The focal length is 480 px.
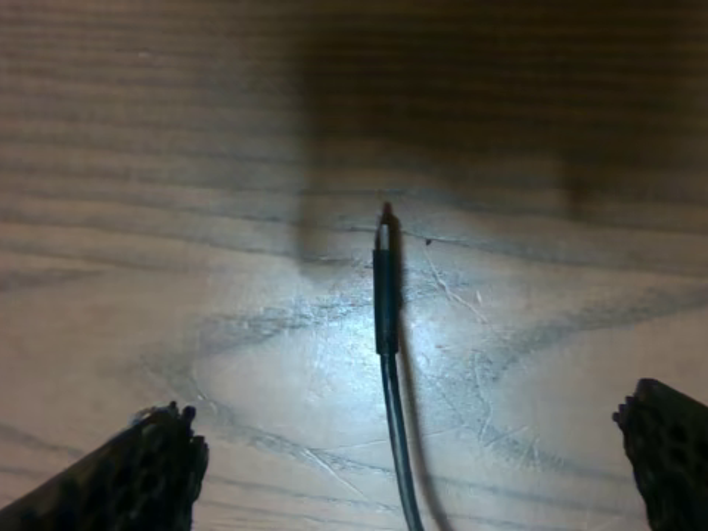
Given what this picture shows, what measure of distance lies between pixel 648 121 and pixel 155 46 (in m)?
0.130

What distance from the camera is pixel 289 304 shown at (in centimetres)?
14.7

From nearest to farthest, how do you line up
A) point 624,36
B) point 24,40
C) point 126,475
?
1. point 126,475
2. point 624,36
3. point 24,40

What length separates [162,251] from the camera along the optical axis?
5.84 inches

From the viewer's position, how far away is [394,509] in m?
0.164

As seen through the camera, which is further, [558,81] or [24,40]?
[24,40]

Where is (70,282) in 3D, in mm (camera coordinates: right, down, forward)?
(-88, 5, 157)

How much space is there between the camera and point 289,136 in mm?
131

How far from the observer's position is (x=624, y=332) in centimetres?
13.1

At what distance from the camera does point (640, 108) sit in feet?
0.375

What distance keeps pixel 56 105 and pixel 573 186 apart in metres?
0.144

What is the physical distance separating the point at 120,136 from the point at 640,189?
143mm

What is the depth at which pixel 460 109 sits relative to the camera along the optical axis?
0.122m

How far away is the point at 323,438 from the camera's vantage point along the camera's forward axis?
0.159 m

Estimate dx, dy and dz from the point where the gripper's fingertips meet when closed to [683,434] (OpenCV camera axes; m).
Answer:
(0.043, -0.008, -0.025)

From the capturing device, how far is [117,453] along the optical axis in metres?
0.079

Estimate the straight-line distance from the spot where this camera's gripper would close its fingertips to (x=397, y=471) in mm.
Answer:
65

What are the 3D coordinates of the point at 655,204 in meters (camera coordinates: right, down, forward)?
(0.080, -0.016, 0.120)

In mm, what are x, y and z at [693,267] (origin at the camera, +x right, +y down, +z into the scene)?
(93, 1, 123)

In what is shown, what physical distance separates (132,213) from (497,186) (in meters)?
0.106

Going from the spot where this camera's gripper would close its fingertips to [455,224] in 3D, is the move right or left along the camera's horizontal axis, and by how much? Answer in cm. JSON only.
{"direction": "right", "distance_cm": 2.0}

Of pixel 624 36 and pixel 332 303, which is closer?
pixel 624 36

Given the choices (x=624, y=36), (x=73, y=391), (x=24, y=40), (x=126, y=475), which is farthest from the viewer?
(x=73, y=391)

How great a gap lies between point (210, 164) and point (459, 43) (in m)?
0.075

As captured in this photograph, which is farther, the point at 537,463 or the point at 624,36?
the point at 537,463

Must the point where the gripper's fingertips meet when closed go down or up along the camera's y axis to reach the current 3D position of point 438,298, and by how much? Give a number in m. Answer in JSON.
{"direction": "up", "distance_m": 0.025}

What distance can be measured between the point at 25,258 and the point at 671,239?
0.191m
